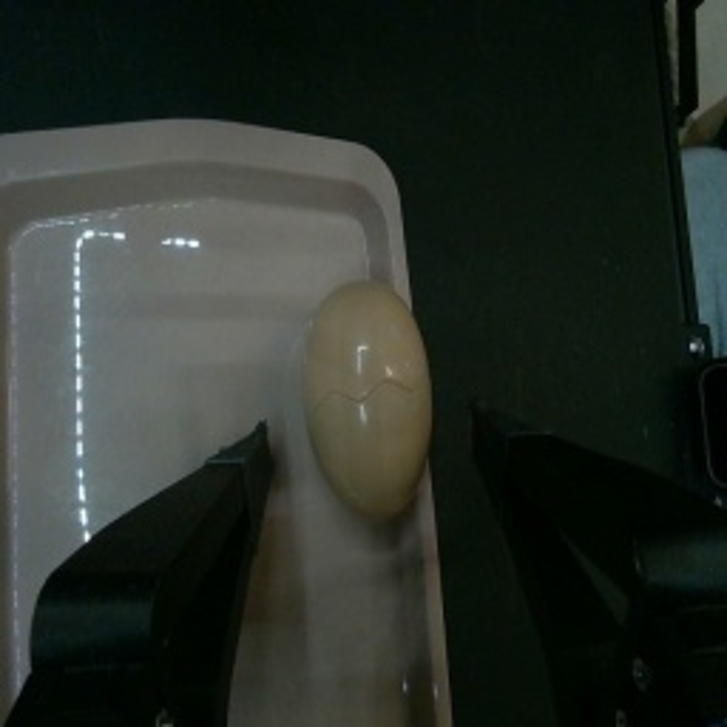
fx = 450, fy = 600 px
How far apart, point to point, are the tray @ (143, 257) and the egg @ (367, 396)? (Unit: inches)

3.8 inches

I'd like the distance from the camera to the point at (370, 72). (Unit: inches)

8.0 inches

Distance from camera: which is greater, the tray @ (143, 257) or the point at (603, 69)?

the point at (603, 69)

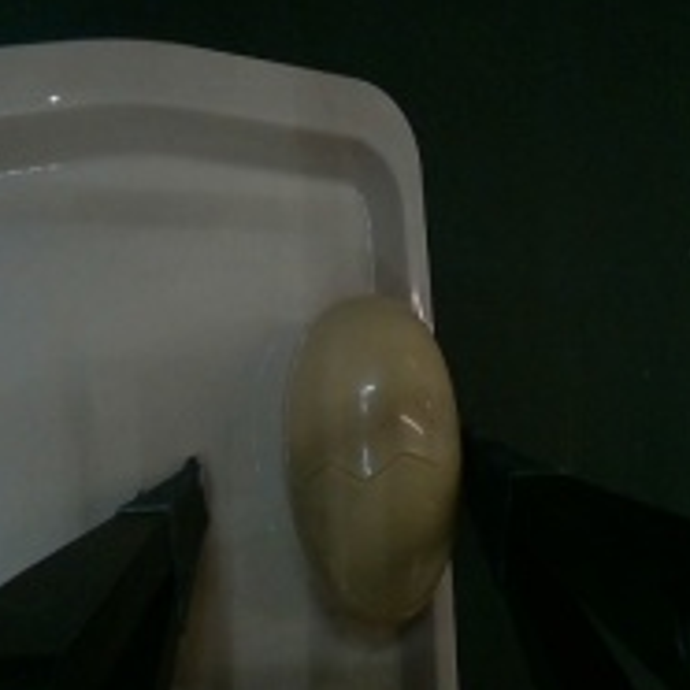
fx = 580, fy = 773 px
How far apart, point to point, are the egg @ (372, 461) and the tray @ (72, 246)? (Unit: inches)

3.6 inches

I'd like the distance from the camera to the egg @ (372, 461). (Unit: inches)

5.4 inches

Distance from camera: which is greater, the point at (580, 372) or the point at (113, 369)?

the point at (580, 372)

